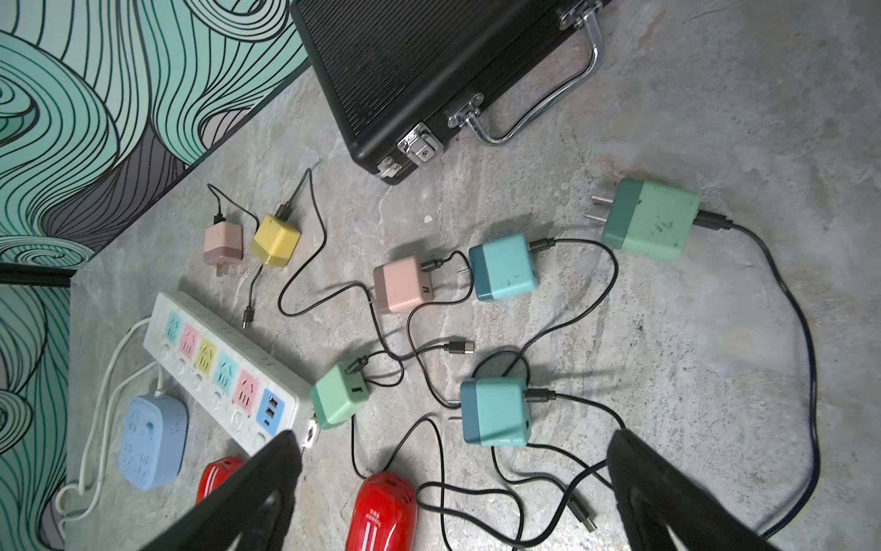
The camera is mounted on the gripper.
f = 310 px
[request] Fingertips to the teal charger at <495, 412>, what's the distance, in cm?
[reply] 13.3 centimetres, roughly.
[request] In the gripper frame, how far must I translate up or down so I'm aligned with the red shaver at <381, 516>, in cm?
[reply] The gripper should go 18.1 centimetres down.
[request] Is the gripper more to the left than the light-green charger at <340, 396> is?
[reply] Nope
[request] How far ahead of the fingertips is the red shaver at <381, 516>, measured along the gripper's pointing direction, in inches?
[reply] 2.9 inches along the approach axis.
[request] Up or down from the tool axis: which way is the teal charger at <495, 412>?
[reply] You'd move down.
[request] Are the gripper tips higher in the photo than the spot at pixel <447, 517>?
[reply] Yep.
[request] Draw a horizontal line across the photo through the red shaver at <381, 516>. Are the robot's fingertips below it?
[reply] Nope.
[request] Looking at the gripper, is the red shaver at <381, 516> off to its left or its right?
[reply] It's left for the red shaver at <381, 516>.
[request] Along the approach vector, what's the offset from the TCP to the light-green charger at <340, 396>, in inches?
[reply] Still 5.4 inches.
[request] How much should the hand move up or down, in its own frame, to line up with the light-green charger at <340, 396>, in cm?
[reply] The gripper should go 12.8 centimetres down.
